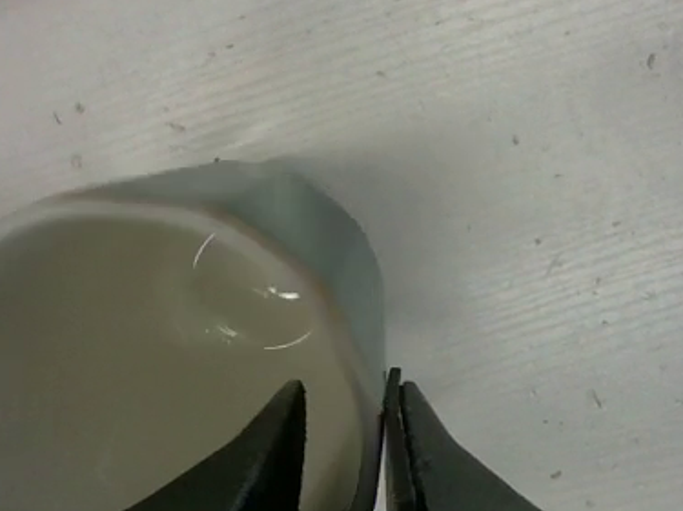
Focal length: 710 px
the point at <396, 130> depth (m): 0.215
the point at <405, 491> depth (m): 0.090
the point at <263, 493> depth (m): 0.100
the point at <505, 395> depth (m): 0.228
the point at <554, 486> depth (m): 0.232
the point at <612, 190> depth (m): 0.211
